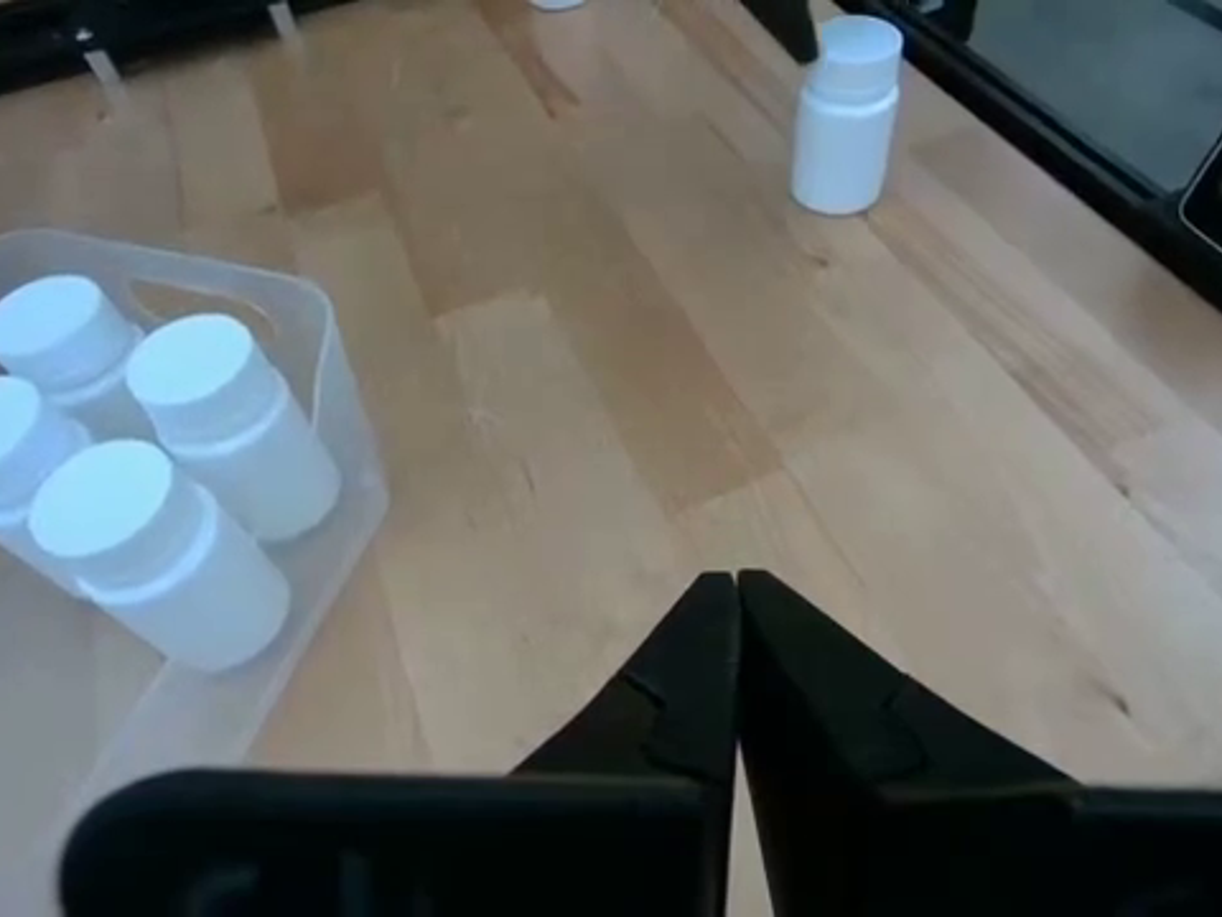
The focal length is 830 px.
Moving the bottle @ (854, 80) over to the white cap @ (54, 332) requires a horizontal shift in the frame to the left.
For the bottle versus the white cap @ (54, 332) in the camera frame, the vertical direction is up.
